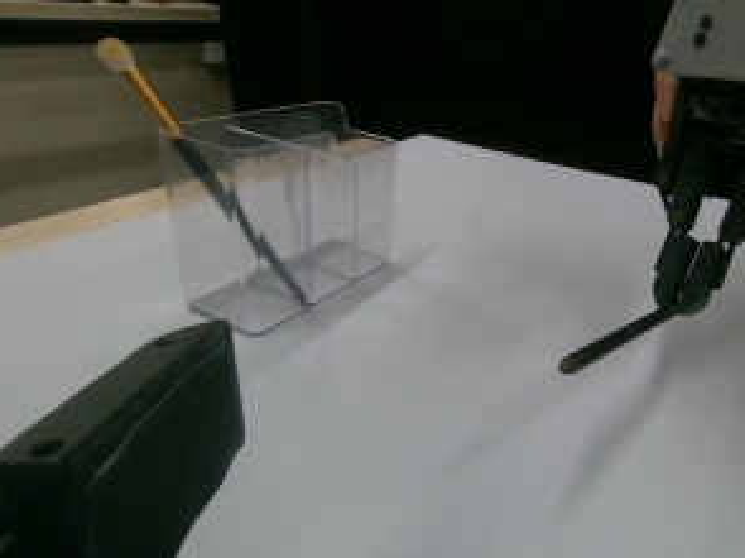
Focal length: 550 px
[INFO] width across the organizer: 131 mm.
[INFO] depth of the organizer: 267 mm.
